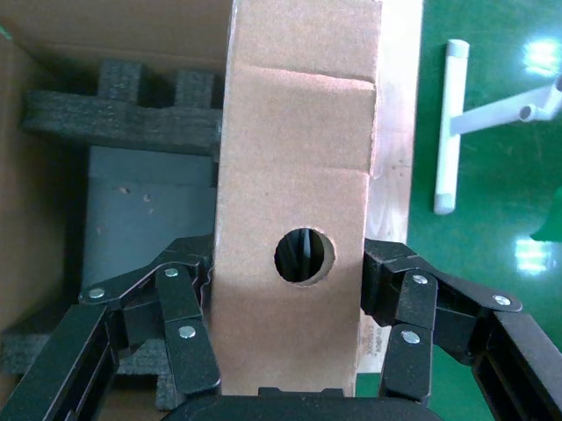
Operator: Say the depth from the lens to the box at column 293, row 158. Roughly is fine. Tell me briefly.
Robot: Approximately 128 mm.
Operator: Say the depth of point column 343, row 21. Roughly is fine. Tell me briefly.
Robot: Approximately 129 mm.
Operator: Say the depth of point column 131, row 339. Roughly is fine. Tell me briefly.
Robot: Approximately 107 mm.
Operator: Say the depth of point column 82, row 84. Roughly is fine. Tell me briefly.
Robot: Approximately 436 mm.
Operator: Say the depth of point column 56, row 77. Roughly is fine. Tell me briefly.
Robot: Approximately 423 mm.
